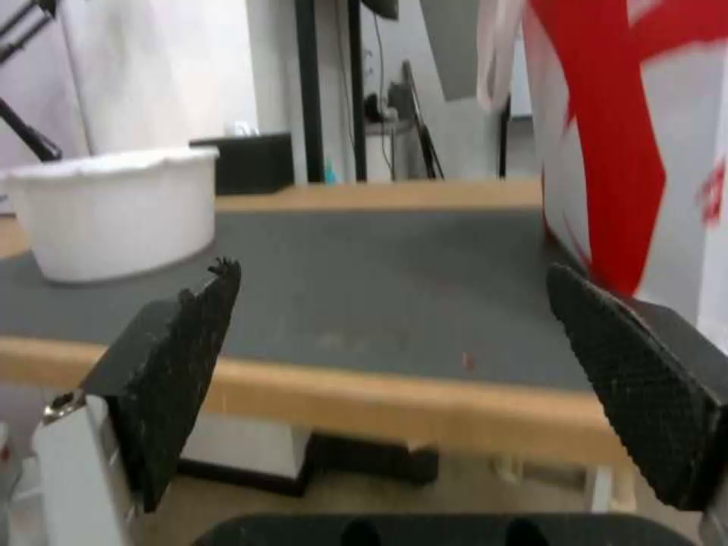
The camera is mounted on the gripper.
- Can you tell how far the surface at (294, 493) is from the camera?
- 1191 millimetres
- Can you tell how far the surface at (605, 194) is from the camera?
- 245 millimetres
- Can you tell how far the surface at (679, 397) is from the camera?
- 74 millimetres
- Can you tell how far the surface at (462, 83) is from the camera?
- 1985 millimetres
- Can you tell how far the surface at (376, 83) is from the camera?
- 3017 millimetres
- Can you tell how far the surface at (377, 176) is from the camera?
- 2083 millimetres
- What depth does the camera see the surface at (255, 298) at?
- 378 millimetres
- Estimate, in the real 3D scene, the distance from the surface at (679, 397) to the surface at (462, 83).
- 2115 millimetres
